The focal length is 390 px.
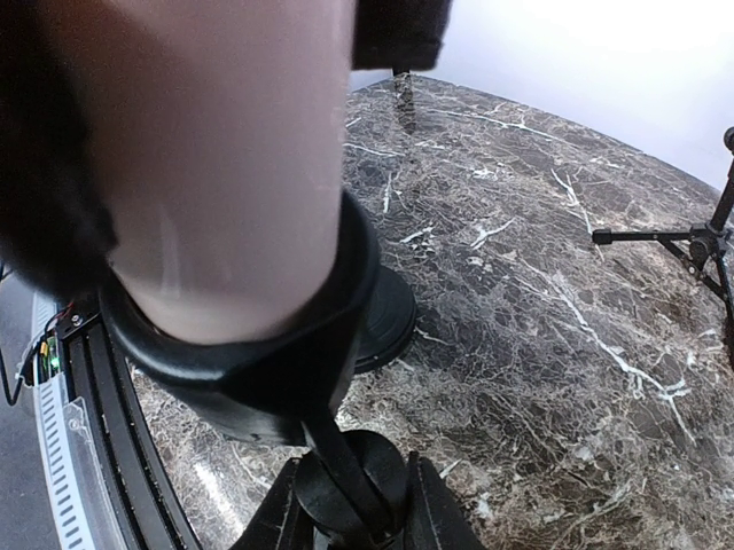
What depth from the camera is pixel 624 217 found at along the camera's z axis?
37.3 centimetres

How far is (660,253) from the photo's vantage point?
1.072ft

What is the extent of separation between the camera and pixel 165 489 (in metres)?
0.247

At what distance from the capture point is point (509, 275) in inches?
13.56

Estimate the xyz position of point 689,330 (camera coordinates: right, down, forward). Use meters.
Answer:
(0.299, 0.049, 0.262)

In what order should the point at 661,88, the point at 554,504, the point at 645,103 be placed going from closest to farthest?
the point at 554,504, the point at 661,88, the point at 645,103

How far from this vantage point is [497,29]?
1.900ft

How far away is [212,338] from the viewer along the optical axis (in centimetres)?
4.8

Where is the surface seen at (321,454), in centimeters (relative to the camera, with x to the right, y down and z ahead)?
(-0.6, 3.3, 6.7)

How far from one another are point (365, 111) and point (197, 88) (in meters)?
0.687

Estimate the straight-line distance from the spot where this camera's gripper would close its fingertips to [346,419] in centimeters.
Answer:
18.8

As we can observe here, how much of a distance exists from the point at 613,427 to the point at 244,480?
0.269m

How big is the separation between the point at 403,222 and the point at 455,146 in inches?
7.31

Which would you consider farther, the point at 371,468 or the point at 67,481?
the point at 67,481

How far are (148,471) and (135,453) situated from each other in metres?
0.021

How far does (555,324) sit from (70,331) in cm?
50.5

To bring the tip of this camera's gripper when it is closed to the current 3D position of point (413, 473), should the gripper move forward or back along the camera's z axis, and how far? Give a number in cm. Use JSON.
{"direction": "back", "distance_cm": 2.0}

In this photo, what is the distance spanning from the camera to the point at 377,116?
636 mm

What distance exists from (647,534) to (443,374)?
0.197m

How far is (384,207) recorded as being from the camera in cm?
44.5

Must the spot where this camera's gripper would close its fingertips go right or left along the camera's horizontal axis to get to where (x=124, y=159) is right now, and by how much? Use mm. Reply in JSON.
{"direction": "left", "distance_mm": 22}

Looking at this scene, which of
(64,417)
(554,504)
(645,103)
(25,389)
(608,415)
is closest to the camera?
(554,504)

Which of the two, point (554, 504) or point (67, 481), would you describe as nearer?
point (554, 504)

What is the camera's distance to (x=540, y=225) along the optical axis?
384 millimetres

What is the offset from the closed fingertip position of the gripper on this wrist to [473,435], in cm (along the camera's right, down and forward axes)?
(8.1, 5.9, 15.6)

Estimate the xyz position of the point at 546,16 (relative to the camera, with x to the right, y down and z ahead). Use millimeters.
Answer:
(308, -419, 488)

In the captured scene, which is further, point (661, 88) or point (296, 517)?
point (661, 88)
